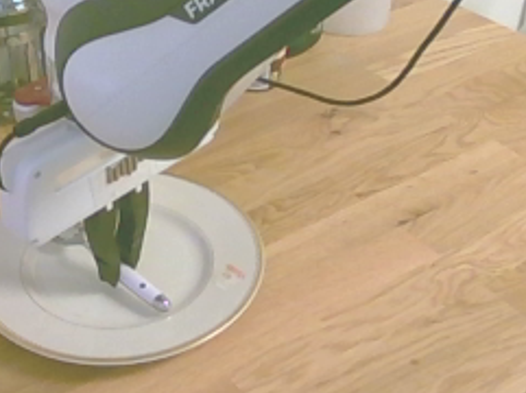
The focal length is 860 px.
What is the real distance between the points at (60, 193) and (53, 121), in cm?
5.4
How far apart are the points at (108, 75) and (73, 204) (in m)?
0.203
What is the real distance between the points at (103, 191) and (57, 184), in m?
0.048
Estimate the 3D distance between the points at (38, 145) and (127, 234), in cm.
15.6
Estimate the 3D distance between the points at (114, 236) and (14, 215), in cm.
11.3
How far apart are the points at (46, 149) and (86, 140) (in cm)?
3.3
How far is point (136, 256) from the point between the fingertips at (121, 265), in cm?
1.8
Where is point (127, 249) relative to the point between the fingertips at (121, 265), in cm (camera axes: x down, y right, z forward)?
-1.4, 0.6, -1.3
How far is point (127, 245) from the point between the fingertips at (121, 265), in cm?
2.5
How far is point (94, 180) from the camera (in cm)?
63.8
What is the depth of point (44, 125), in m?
0.592
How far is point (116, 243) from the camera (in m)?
0.708
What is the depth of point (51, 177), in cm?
60.3
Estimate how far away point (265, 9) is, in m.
0.399
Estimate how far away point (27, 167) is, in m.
0.585
